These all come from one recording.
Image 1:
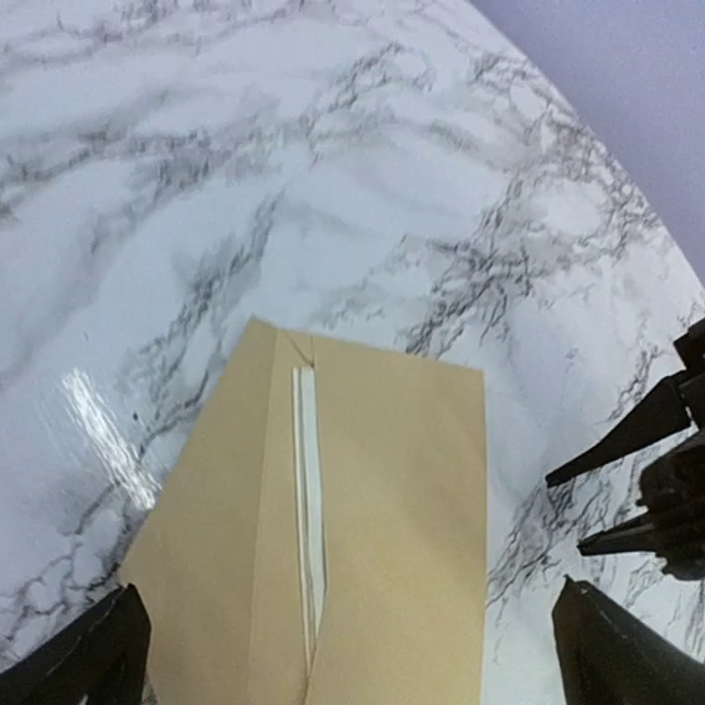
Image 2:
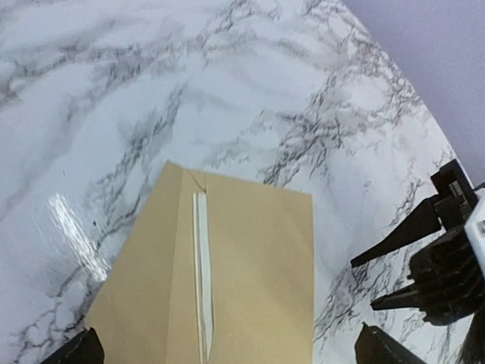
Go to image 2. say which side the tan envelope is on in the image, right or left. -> Left.
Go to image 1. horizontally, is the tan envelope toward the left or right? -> Left.
